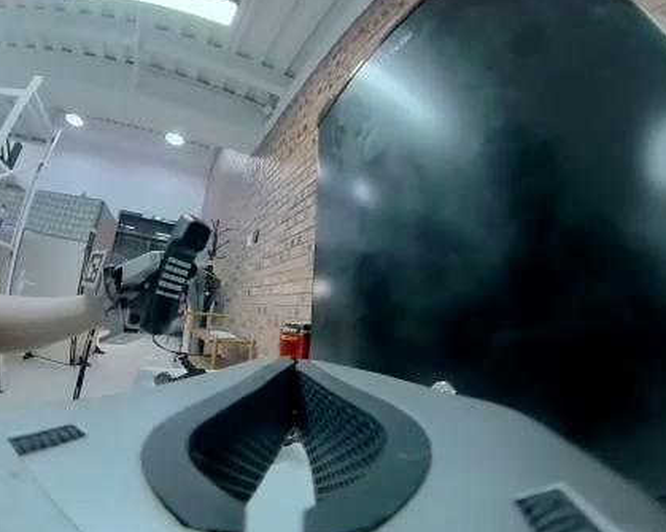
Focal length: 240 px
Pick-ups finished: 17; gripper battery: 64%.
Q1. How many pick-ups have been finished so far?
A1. 17 pick-ups have been finished.

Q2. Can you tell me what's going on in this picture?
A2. An arm reaches in from the left toward a dark handset with rows of buttons, in a high-ceilinged room with a brick wall and a big dark glossy panel.

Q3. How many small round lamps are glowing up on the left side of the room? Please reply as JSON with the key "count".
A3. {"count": 2}

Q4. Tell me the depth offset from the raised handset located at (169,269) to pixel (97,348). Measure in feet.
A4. around 6.4 ft

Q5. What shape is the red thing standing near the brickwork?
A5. It is shaped like a cylinder, much like a drink can.

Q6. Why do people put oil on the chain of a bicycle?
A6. Oil reduces friction and helps keep the chain from rusting and wearing out.

